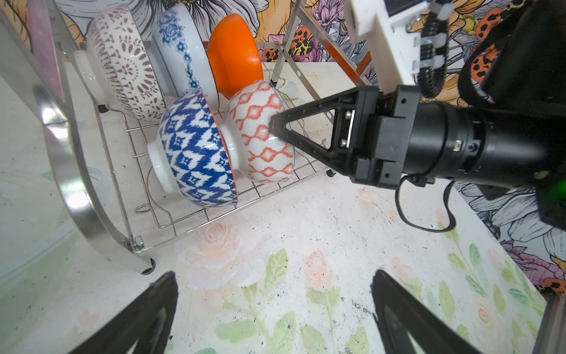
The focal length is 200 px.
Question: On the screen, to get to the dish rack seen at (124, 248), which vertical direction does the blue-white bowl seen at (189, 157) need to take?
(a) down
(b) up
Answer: a

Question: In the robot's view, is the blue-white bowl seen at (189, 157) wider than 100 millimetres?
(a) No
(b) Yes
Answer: a

